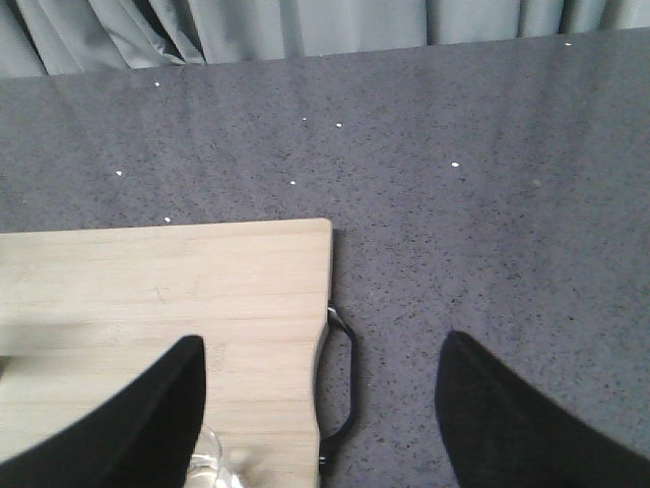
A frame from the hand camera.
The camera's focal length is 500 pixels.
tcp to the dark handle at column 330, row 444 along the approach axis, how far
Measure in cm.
Estimated 12.8 cm.
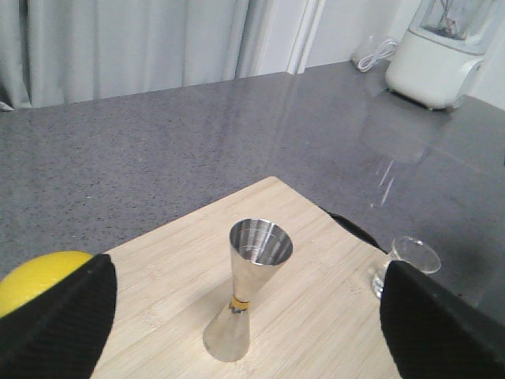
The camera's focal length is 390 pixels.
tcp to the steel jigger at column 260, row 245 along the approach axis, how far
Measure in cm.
Estimated 15.6 cm.
